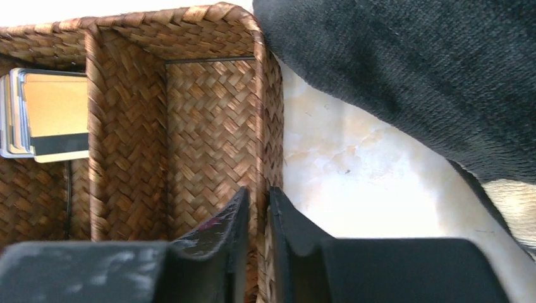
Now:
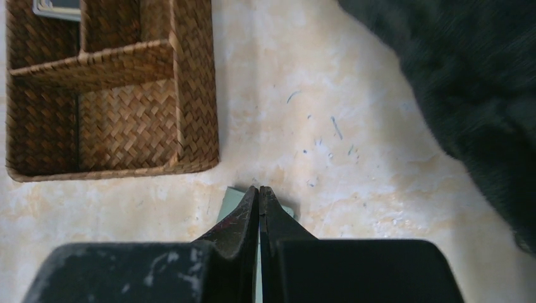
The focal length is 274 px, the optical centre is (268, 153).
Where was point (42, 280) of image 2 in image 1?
on the gripper
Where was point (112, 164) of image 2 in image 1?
out of view
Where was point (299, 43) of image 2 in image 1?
[409, 237]
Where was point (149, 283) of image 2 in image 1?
on the gripper
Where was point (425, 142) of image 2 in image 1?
out of view
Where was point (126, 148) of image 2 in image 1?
out of view
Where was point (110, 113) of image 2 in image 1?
hidden
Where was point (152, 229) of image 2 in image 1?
out of view
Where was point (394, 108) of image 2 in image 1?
out of view
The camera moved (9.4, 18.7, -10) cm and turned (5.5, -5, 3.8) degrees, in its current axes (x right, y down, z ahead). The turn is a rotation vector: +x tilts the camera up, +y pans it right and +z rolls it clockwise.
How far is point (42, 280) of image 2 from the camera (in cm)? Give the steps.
In image 1: it moves with the camera, so can't triangulate
Depth by eye: about 3.1 cm
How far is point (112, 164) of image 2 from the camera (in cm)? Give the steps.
In image 1: out of view, so can't triangulate
Depth by eye: about 32.4 cm
